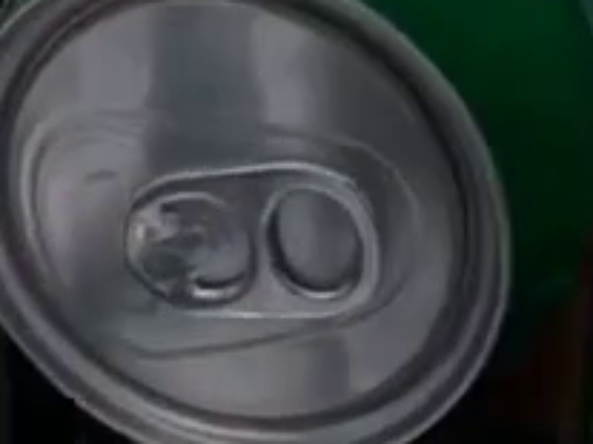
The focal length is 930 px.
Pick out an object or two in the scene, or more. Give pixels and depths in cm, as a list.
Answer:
- upright green can [305,133]: 8.1 cm

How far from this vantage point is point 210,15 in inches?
3.10

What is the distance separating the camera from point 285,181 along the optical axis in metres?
0.083

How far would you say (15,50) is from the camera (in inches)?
3.32

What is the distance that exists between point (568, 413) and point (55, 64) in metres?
0.085

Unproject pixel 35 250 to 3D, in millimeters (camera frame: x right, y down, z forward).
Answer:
(-27, 3, 93)

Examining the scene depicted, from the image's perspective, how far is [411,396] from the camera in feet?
0.292

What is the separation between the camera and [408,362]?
0.088 m

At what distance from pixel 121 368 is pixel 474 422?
3.7cm

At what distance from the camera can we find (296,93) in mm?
80

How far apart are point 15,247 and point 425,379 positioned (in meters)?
0.042

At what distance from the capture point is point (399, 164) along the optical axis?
8.1 cm

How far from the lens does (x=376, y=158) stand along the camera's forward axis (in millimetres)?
81

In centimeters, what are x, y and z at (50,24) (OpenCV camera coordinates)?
(-2.2, -1.8, 8.2)
